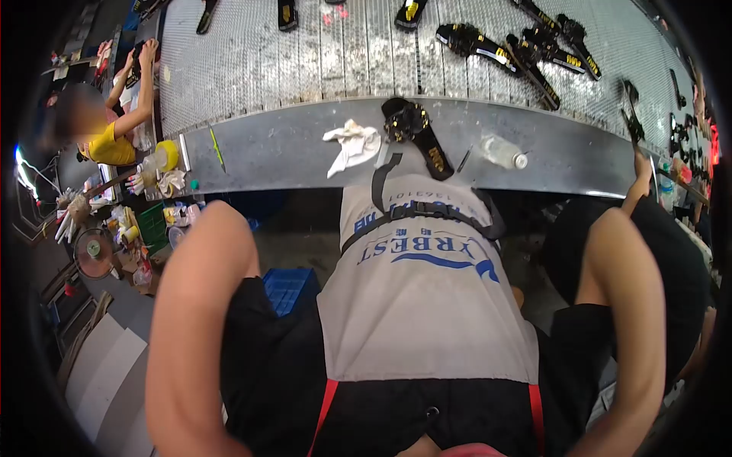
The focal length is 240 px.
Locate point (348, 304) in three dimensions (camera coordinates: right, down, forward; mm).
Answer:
(-22, 87, 226)

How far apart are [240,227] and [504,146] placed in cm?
52.4

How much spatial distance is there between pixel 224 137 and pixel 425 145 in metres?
0.62

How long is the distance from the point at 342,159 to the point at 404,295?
1.542 ft

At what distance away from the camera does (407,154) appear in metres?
0.62

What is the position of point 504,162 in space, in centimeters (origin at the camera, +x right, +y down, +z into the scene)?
(28.9, -12.2, 43.6)

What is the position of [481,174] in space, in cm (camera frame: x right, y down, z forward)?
(30.9, -12.2, 59.2)

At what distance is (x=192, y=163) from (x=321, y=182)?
545mm

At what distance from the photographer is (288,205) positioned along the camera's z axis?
148.2cm

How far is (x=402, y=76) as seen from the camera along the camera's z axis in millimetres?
532

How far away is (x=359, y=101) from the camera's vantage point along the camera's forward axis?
1.806ft

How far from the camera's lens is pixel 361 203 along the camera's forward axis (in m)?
0.43

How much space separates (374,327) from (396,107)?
1.612 ft

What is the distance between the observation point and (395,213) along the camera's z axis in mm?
334

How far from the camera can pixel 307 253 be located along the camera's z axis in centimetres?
172.4

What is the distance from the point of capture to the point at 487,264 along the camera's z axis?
0.25 m

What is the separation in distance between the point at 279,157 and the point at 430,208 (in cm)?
49.7

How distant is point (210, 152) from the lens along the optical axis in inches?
25.68
